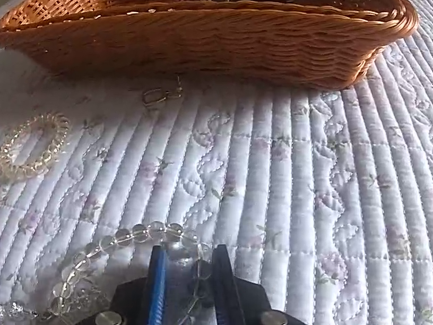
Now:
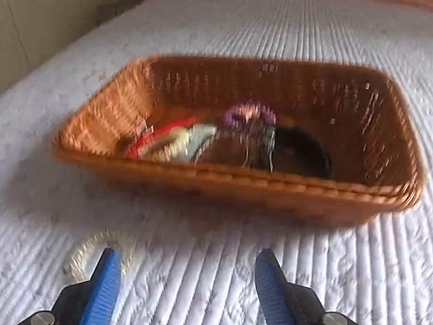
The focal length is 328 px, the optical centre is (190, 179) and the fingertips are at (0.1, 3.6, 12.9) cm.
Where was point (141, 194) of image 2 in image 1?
[86, 78]
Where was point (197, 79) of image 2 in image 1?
out of view
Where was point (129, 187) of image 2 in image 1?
[73, 74]
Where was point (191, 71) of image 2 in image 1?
out of view
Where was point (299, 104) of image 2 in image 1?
out of view
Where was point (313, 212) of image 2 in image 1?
[285, 63]
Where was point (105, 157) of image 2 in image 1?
[37, 25]
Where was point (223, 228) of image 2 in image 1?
[179, 96]
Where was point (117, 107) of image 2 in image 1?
[62, 1]
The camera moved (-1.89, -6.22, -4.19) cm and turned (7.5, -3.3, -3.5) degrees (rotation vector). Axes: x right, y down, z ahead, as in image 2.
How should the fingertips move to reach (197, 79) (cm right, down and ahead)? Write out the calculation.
Match in image 1: out of view, so can't triangulate
Depth ≈ 35.0 cm
Right of the camera ≈ 0.8 cm
Down from the camera ≈ -11.0 cm
Offset = (right, down, depth) - fingertips = (0.8, -11.0, 35.0) - (0.1, 3.6, 12.9) = (0.7, -14.6, 22.1) cm
Between the fingers? no
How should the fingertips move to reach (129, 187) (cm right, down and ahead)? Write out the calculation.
Match in image 1: (73, 74)
Lens distortion: too large to triangulate
Depth ≈ 27.9 cm
Right of the camera = (x - centre x) · depth / focal length = (129 - 190) · 27.9 / 328 = -5.2 cm
Down from the camera = (y - centre y) · depth / focal length = (187 - 179) · 27.9 / 328 = 0.7 cm
Offset = (right, down, depth) - fingertips = (-5.2, 0.7, 27.9) - (0.1, 3.6, 12.9) = (-5.3, -2.9, 15.0) cm
Between the fingers? no
